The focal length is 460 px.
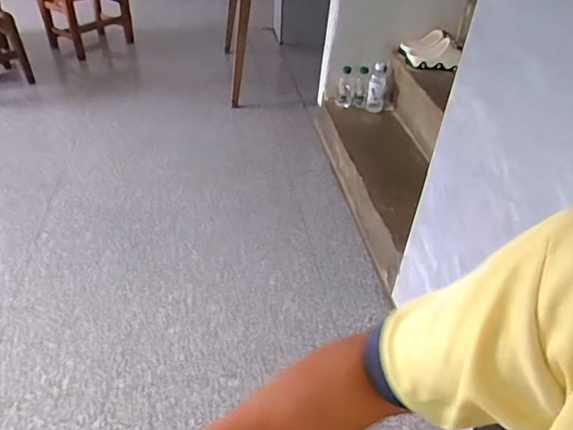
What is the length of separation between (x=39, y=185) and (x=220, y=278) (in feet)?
2.60

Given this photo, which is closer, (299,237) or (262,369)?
(262,369)

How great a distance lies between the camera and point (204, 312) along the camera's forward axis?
119.1 cm

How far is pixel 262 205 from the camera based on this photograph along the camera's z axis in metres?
1.53

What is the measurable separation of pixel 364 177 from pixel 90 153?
1.07 metres

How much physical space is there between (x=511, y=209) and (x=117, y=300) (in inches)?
38.17

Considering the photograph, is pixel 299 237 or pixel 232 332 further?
pixel 299 237

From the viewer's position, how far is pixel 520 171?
0.69 m

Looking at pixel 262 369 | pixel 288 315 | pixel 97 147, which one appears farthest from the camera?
pixel 97 147

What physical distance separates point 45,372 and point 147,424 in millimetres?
281

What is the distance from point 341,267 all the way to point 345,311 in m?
0.16

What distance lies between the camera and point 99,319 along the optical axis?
1.16m

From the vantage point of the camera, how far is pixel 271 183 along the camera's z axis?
5.266 feet

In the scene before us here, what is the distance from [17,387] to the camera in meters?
1.01

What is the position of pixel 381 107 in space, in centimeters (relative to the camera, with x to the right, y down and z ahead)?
(37.9, -42.9, 185.0)

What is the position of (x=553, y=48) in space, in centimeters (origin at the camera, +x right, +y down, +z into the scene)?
(31.8, -19.8, 55.1)

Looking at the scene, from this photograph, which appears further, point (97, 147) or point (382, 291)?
point (97, 147)

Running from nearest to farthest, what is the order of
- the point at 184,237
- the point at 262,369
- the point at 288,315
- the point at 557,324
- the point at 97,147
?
1. the point at 557,324
2. the point at 262,369
3. the point at 288,315
4. the point at 184,237
5. the point at 97,147

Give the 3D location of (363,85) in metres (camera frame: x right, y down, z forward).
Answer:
(0.310, -0.522, 1.873)

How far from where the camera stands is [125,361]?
107.1 centimetres

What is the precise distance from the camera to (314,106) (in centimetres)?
214.6

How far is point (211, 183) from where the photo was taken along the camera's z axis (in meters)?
1.59

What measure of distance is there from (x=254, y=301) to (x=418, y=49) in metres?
1.13
